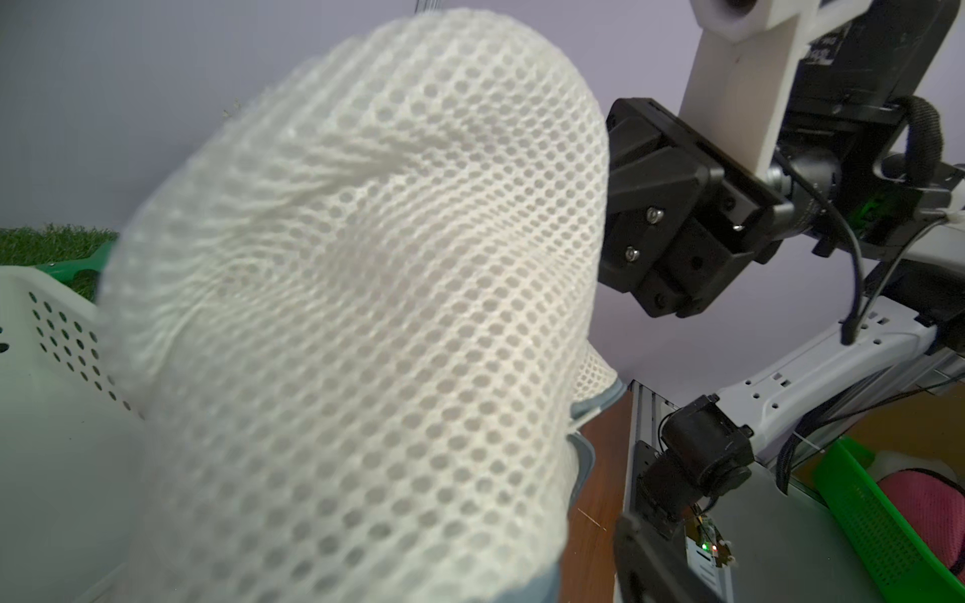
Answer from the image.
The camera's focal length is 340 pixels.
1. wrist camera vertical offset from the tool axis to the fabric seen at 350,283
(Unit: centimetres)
6.7 up
